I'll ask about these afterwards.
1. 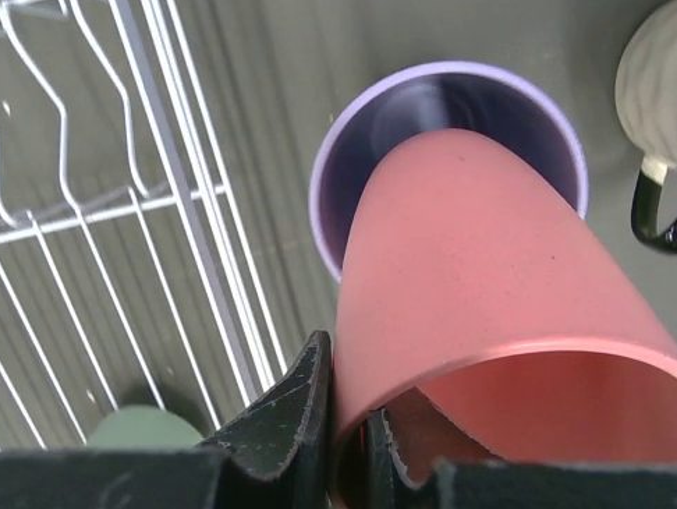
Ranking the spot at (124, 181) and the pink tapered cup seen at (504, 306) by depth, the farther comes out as the spot at (124, 181).
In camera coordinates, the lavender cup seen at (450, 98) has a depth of 25 centimetres.
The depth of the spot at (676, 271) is 30 centimetres.
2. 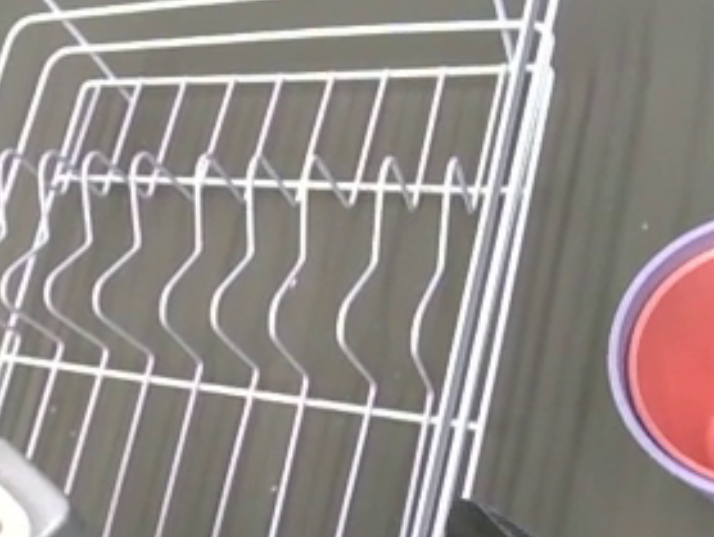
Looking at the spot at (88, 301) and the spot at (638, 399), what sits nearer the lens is the spot at (638, 399).
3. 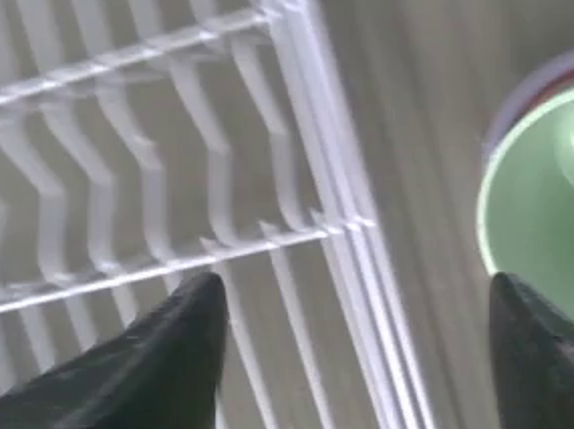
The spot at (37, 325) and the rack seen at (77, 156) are 10 centimetres apart.
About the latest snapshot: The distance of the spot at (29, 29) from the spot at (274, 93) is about 14 centimetres.
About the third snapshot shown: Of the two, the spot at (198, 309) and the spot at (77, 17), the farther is the spot at (77, 17).
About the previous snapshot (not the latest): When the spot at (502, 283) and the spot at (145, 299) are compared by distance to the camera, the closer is the spot at (502, 283).
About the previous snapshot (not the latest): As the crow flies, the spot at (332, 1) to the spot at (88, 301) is 21 centimetres.
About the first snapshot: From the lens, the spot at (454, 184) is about 14 centimetres away.
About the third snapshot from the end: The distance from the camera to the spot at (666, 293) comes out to 30 centimetres.
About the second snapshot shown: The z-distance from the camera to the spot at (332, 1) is 57 centimetres.
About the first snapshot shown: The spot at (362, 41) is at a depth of 28 centimetres.
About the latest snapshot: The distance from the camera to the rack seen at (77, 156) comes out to 44 centimetres.
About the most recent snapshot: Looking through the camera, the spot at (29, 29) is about 43 centimetres away.
